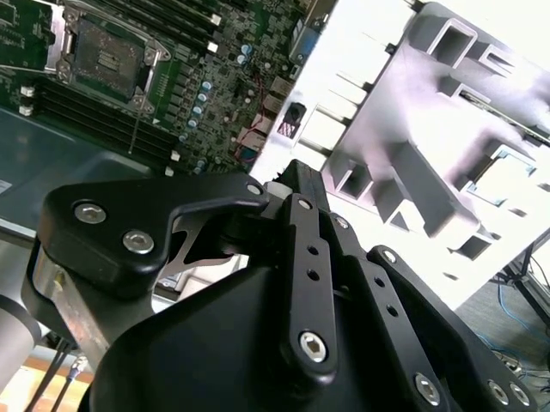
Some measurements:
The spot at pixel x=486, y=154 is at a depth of 360 millimeters.
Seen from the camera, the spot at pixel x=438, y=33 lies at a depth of 273 millimeters.
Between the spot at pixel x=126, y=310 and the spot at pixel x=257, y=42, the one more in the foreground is the spot at pixel x=126, y=310.
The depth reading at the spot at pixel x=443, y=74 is 324 millimeters.
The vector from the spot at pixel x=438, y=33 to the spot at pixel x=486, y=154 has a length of 154 millimeters.
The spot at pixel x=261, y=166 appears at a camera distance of 201 millimeters.
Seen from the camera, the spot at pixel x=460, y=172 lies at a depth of 378 millimeters.
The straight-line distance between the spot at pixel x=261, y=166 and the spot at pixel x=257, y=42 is 158 millimeters.
